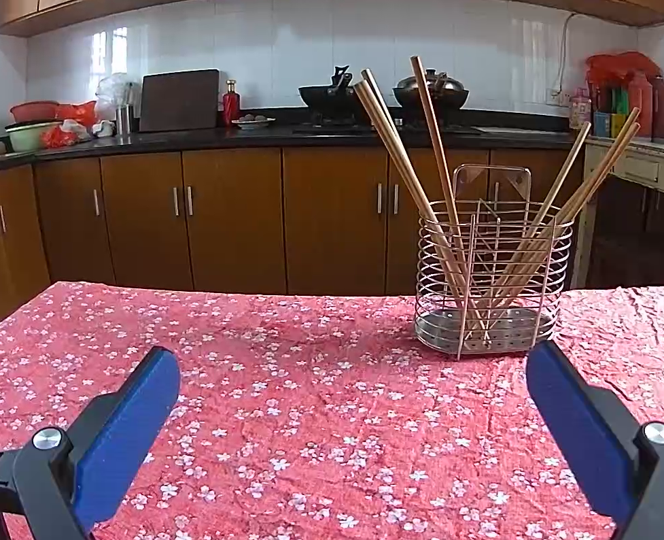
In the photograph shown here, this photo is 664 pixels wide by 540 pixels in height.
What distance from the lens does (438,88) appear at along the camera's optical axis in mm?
1489

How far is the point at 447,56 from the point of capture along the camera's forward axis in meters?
1.772

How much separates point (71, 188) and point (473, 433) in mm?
1746

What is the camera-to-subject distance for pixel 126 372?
13.60 inches

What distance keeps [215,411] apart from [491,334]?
265 millimetres

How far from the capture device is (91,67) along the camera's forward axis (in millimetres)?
1825

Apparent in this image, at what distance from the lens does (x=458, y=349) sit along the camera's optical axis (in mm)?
365

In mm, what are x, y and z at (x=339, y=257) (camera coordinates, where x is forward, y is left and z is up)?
(1554, -28, 47)

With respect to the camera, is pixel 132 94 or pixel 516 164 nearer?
pixel 516 164

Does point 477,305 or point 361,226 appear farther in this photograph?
point 361,226

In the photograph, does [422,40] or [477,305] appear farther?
[422,40]

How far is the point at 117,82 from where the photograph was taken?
5.879 feet

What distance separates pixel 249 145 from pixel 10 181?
3.430 feet

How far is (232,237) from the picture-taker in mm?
1531

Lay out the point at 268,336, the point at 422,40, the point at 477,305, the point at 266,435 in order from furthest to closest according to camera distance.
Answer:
1. the point at 422,40
2. the point at 268,336
3. the point at 477,305
4. the point at 266,435

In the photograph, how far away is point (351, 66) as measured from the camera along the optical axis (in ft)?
5.947

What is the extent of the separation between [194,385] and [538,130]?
81.92 inches

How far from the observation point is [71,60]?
71.23 inches

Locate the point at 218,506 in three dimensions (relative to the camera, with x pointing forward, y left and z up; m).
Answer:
(0.220, 0.070, -0.145)

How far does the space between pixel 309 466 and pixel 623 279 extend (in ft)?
4.365

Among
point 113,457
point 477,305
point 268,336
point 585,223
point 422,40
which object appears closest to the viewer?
point 113,457

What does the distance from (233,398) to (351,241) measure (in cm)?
123.4

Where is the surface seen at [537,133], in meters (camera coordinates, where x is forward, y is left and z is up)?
(1.676, -0.937, 0.607)
